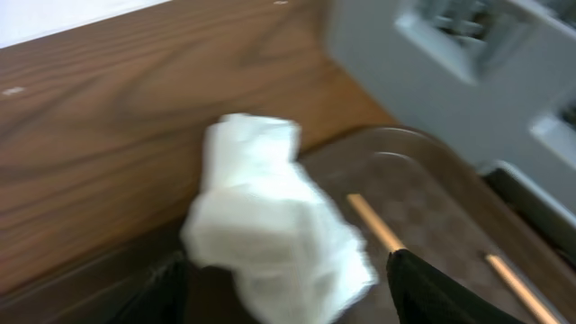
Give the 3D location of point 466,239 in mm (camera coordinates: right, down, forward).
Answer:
(106, 47, 174)

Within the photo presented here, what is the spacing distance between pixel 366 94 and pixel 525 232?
138 mm

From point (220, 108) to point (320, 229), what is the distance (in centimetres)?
11.5

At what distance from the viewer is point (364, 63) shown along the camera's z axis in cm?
22.5

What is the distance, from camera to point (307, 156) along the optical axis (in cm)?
18.7

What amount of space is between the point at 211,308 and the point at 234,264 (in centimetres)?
2.6

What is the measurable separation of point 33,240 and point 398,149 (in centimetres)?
22.4

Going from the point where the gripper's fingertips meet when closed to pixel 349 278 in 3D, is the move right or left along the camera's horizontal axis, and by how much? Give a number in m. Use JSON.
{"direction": "right", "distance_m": 0.033}

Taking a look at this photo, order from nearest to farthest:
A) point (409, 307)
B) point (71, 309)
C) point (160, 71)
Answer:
point (409, 307), point (71, 309), point (160, 71)

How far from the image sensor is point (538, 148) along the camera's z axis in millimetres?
152

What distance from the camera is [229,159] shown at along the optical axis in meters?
0.16

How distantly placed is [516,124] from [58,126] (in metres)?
0.28

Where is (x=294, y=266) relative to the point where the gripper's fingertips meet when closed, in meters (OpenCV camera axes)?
(0.003, 0.020, 0.054)

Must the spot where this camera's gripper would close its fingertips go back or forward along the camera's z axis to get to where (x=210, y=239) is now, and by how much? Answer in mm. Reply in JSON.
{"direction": "forward", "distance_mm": 48}

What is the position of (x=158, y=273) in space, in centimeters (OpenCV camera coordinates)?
(-3.4, 2.9, 7.6)

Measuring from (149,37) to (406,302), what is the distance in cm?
26.4

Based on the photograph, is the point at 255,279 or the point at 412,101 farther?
the point at 412,101

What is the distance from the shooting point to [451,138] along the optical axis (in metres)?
0.19

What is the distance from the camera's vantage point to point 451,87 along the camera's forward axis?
17.7cm

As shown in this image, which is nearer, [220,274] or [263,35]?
[220,274]

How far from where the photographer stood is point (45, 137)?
0.616ft

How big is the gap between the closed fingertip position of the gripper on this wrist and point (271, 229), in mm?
57

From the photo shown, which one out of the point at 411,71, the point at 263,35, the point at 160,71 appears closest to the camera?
the point at 411,71

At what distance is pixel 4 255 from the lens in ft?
0.49

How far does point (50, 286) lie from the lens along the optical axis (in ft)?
0.46

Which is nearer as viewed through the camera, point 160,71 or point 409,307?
point 409,307

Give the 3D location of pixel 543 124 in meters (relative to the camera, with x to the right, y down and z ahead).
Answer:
(0.129, -0.019, 0.147)
